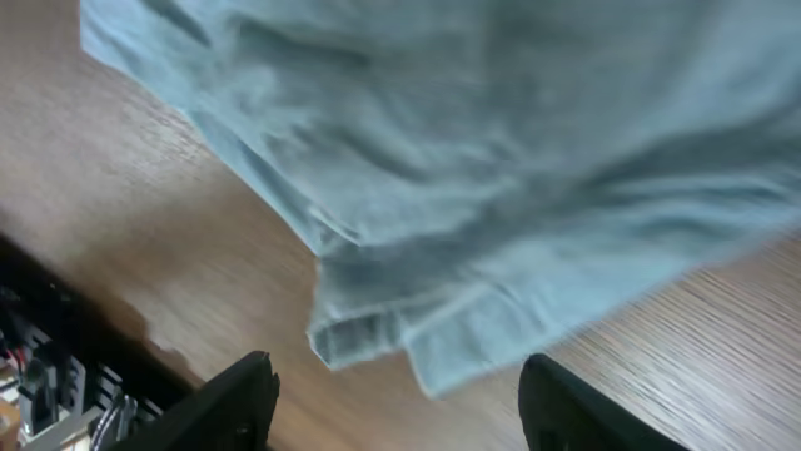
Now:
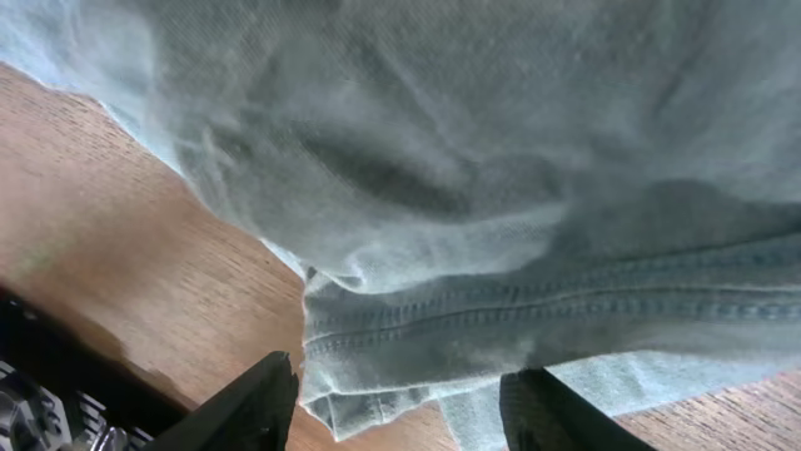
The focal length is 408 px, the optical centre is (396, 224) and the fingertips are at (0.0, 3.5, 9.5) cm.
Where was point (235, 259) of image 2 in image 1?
[263, 243]
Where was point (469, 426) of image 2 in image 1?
[430, 365]
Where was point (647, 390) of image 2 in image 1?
[546, 325]
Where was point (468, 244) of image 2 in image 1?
[431, 209]
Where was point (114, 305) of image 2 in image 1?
[149, 286]
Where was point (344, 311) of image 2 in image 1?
[348, 264]
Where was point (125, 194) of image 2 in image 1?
[183, 190]
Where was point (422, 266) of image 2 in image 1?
[402, 223]
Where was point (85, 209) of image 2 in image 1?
[146, 203]
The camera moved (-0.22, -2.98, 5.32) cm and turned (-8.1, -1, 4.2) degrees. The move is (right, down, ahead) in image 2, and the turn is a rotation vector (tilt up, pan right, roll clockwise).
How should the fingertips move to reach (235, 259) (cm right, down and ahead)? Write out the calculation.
Same point in image 1: (263, 243)
Lens distortion: small
With the camera's turn undone = (263, 243) rotated by (8.1, 1, -4.2) degrees = (270, 195)
Disparity in y = 195 - 259 = -64 px
Pixels from centre = 195 - 224 = -29 px
Depth = (focal length × move down - pixels from centre × move ahead) / disparity = (408 × (-2.98) - (-29) × 5.32) / (-64) = (-1215.84 - (-154.28)) / (-64) = -1061.56 / (-64) = 16.6 cm
Right of the camera = (x - centre x) × depth / focal length = (235 - 396) × 16.6 / 408 = -6.6 cm
Down from the camera = (y - centre y) × depth / focal length = (259 - 224) × 16.6 / 408 = 1.4 cm
From the fingertips = (right, down, depth) - fingertips = (-6.6, 1.4, 16.6) - (0.0, 3.5, 9.5) = (-6.6, -2.1, 7.1) cm
Would the fingertips close on that exact spot? no
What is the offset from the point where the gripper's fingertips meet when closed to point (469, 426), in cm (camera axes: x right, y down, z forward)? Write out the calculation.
Same point in image 1: (430, 365)
Lens distortion: small
With the camera's turn undone = (430, 365) rotated by (8.1, 1, -4.2) degrees = (444, 300)
Disparity in y = 300 - 426 = -126 px
Pixels from centre = 300 - 224 = 76 px
Depth = (focal length × move down - pixels from centre × move ahead) / disparity = (408 × (-2.98) - 76 × 5.32) / (-126) = (-1215.84 - 404.32) / (-126) = -1620.16 / (-126) = 12.9 cm
Right of the camera = (x - centre x) × depth / focal length = (469 - 396) × 12.9 / 408 = 2.3 cm
Down from the camera = (y - centre y) × depth / focal length = (426 - 224) × 12.9 / 408 = 6.4 cm
From the fingertips = (right, down, depth) - fingertips = (2.3, 6.4, 12.9) - (0.0, 3.5, 9.5) = (2.3, 2.9, 3.4) cm
Would the fingertips close on that exact spot? no
